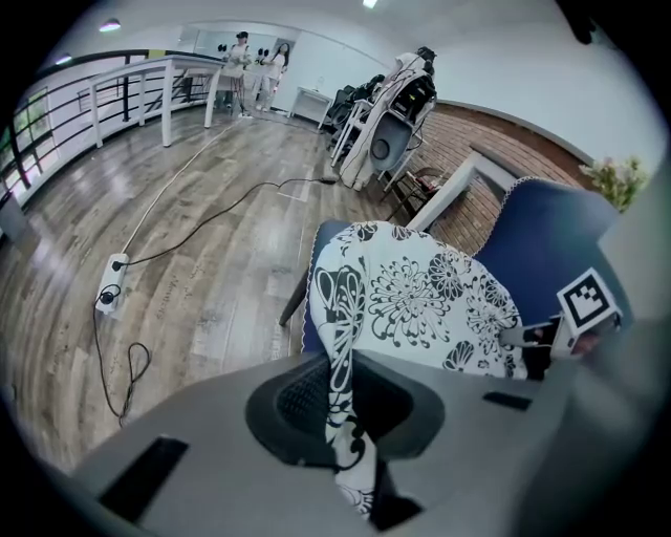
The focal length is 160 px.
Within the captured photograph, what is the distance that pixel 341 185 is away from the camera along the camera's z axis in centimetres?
138.0

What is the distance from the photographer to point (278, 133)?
166.9 cm

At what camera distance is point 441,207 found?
22.15 inches

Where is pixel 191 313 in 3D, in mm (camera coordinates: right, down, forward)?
(-475, 145, 399)

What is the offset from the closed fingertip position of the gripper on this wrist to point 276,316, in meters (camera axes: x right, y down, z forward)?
(-0.225, 0.116, 0.422)

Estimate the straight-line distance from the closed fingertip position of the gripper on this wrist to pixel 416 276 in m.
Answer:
0.134

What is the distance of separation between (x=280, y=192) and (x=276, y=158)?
57.8 centimetres

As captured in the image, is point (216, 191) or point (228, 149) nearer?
point (216, 191)

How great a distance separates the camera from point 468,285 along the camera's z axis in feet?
0.635

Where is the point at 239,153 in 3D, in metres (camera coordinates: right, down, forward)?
(-0.811, -0.962, 1.023)

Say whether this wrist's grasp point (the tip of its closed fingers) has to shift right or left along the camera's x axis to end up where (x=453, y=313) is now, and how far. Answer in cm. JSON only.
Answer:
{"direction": "right", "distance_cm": 14.9}

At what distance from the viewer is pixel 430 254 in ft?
0.654

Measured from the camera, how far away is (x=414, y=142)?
53.01 inches

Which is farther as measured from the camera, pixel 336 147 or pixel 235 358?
pixel 336 147

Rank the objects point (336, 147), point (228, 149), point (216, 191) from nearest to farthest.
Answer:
point (216, 191) → point (228, 149) → point (336, 147)

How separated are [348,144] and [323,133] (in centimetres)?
157.3

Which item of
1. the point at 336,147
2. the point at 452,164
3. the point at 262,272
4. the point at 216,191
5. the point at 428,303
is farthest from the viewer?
the point at 336,147

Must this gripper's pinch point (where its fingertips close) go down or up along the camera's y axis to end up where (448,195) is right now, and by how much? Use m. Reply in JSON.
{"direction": "up", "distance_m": 0.345}

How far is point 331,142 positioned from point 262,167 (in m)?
1.744

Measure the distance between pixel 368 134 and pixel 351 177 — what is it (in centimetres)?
42.3

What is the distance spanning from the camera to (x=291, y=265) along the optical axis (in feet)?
2.220

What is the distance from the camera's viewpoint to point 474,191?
3.364 feet

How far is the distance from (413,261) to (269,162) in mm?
1438

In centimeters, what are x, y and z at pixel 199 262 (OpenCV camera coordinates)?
(-52.6, -2.4, 49.6)

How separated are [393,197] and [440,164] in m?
0.697

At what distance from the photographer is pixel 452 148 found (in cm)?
123.7
